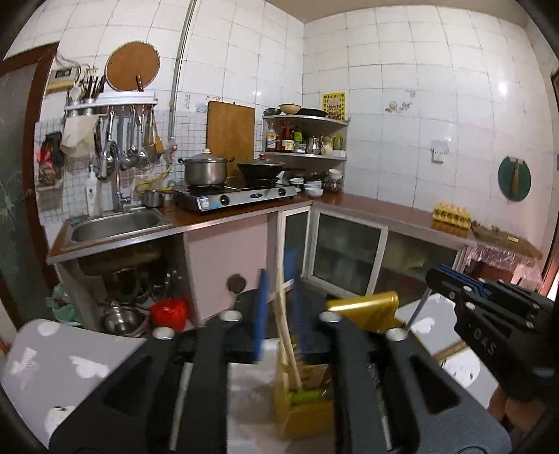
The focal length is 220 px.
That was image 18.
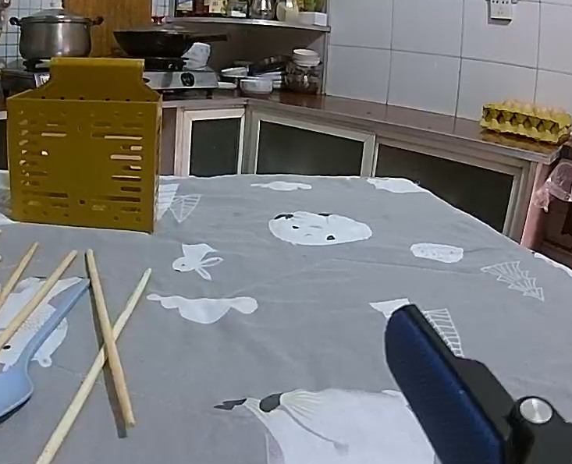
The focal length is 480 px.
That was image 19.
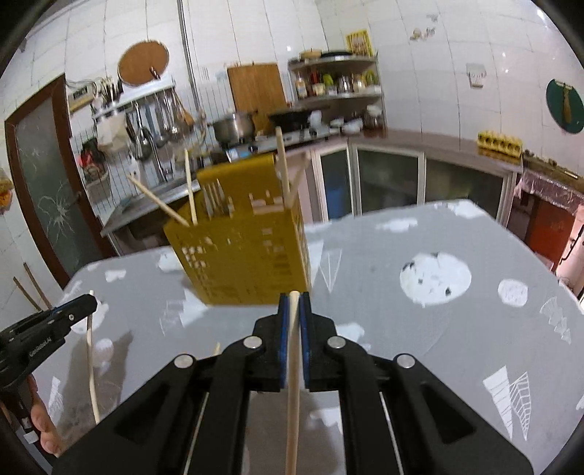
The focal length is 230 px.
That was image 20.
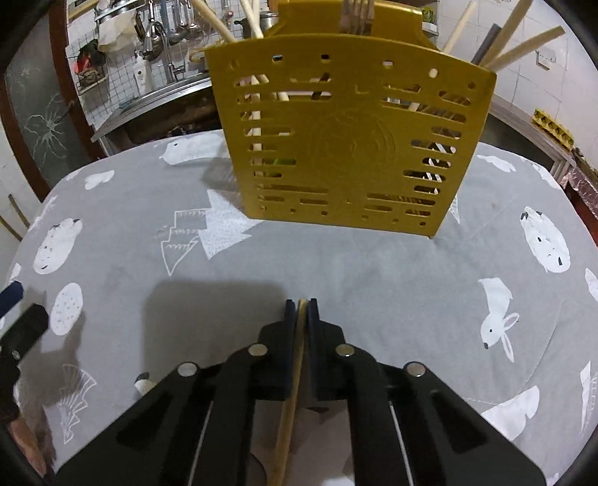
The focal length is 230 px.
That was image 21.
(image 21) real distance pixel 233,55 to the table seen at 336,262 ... 0.13 m
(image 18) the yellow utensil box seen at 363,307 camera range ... 0.18 m
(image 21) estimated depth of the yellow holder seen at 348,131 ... 0.11 m
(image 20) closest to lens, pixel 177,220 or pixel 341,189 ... pixel 177,220
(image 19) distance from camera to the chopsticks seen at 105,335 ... 0.27 m
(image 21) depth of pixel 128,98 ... 0.81 m
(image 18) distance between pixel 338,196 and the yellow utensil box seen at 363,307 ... 1.57 m
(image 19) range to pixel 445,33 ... 1.75 m
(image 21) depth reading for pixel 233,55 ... 0.08 m
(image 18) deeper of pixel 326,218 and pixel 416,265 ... pixel 326,218
